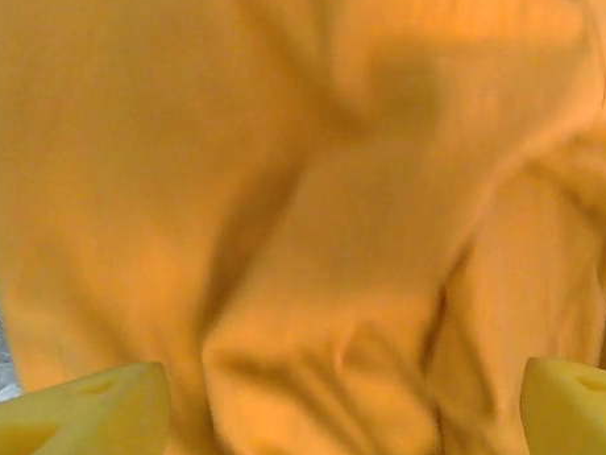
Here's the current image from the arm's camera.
**Question:** Give me the range from the camera to pixel (448, 356).
A. 9 cm
B. 36 cm
C. 18 cm
D. 71 cm
**Answer:** C.

**Question:** Say whether pixel (447, 153) is located less than 36 cm from the camera that shot this.
A. Yes
B. No
**Answer:** A.

**Question:** Find the depth of pixel (360, 434).
A. 18 cm
B. 8 cm
**Answer:** A.

**Question:** Depth estimate for pixel (380, 280), please.
A. 18 cm
B. 38 cm
C. 8 cm
**Answer:** A.

**Question:** Please report the distance between the lens and pixel (220, 23).
A. 10 cm
B. 6 cm
C. 27 cm
D. 17 cm
**Answer:** D.

